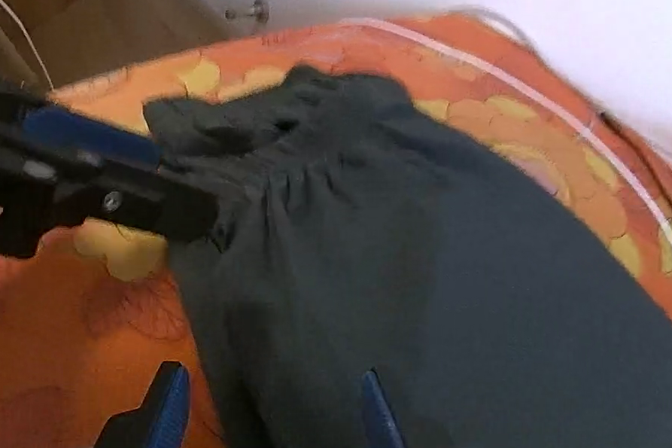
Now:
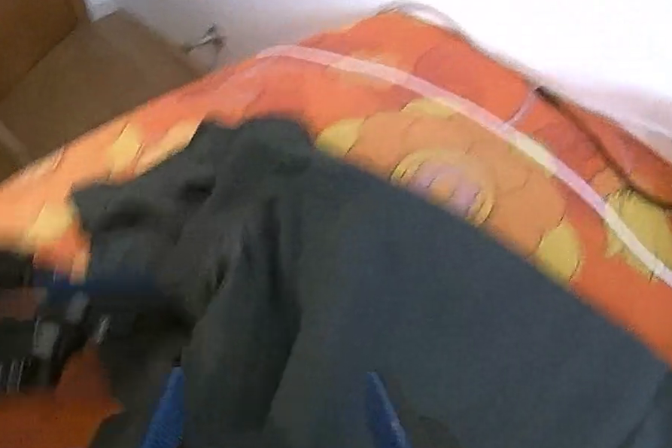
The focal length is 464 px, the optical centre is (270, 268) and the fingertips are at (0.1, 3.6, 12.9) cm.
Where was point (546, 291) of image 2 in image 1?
[628, 284]
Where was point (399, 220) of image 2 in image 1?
[503, 189]
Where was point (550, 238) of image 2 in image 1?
[617, 243]
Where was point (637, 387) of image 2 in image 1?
out of view
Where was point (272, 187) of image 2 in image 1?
[374, 139]
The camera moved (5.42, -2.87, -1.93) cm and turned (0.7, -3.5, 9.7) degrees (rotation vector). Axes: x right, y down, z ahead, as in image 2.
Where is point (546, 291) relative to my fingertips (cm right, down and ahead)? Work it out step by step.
Match in image 1: (628, 284)
Lens distortion: too large to triangulate
Estimated depth ≈ 18.1 cm
Right of the camera ≈ 12.4 cm
Down from the camera ≈ 1.0 cm
Offset = (right, down, depth) - fingertips = (12.4, 1.0, 18.1) - (0.1, 3.6, 12.9) = (12.3, -2.6, 5.2) cm
Between the fingers? no
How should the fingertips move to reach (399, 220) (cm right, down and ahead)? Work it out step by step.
Match in image 1: (503, 189)
Lens distortion: too large to triangulate
Estimated depth ≈ 20.4 cm
Right of the camera ≈ 5.9 cm
Down from the camera ≈ -2.2 cm
Offset = (right, down, depth) - fingertips = (5.9, -2.2, 20.4) - (0.1, 3.6, 12.9) = (5.8, -5.8, 7.5) cm
Between the fingers? no
